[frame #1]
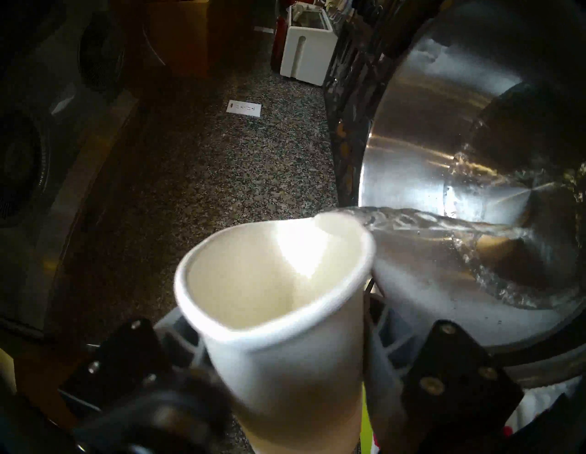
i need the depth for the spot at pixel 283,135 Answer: 70.1 centimeters
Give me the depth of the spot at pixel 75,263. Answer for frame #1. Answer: 39.0 centimeters
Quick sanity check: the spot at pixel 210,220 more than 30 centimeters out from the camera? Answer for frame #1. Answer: yes
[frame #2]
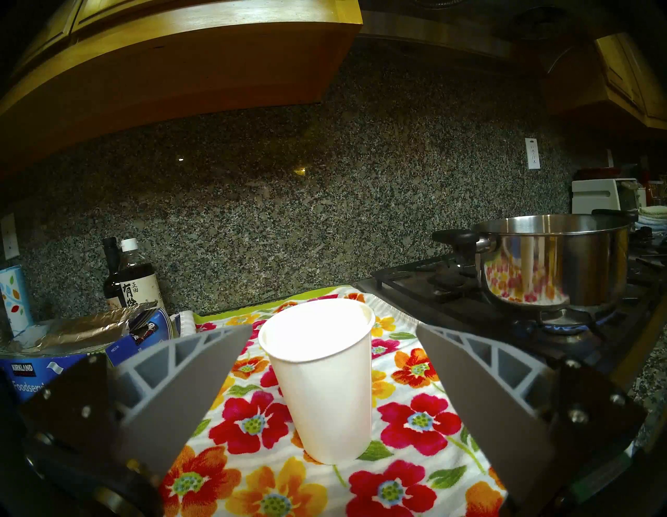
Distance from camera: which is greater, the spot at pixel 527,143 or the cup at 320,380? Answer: the spot at pixel 527,143
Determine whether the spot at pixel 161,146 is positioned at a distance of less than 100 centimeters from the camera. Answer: yes
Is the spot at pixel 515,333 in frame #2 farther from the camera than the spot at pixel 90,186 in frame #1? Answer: no
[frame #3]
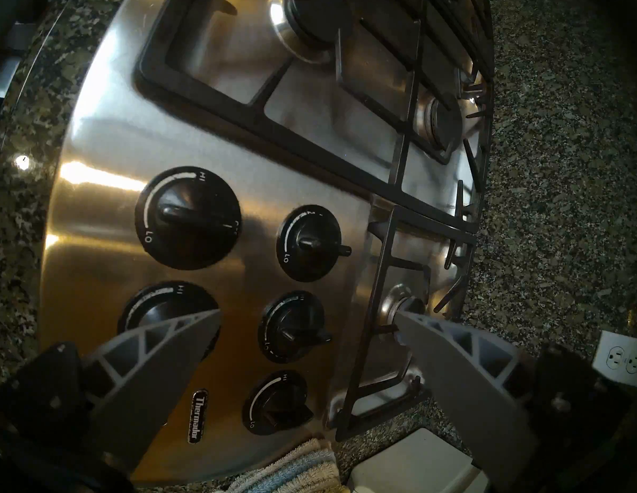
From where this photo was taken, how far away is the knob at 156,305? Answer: 15.1 centimeters
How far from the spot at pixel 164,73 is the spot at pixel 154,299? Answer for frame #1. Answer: 77.2 centimeters
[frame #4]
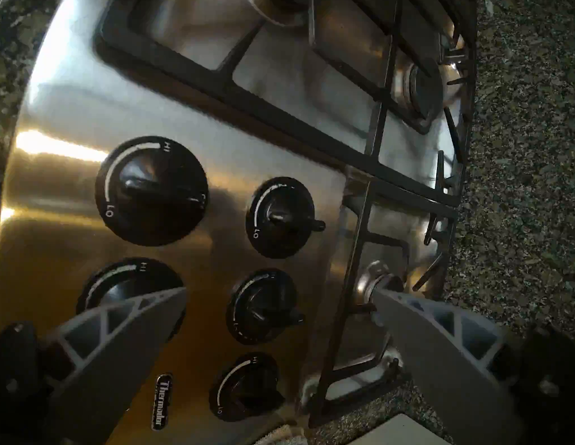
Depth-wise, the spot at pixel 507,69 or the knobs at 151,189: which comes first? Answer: the knobs at 151,189
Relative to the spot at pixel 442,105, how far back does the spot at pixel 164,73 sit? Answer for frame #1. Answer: 52.6 centimeters
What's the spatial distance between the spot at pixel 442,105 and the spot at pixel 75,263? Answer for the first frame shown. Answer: 64.9 centimeters
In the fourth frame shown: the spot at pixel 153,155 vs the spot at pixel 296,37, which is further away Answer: the spot at pixel 296,37
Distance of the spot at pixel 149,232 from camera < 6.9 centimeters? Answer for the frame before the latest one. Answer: no
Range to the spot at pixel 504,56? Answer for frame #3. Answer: 44.8 centimeters
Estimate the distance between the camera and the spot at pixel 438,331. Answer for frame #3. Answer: 8.1 centimeters
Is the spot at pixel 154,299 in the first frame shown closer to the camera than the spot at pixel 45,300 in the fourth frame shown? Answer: no
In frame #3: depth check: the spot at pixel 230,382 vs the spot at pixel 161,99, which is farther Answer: the spot at pixel 230,382
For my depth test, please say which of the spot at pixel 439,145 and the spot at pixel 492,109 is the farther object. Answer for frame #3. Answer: the spot at pixel 492,109
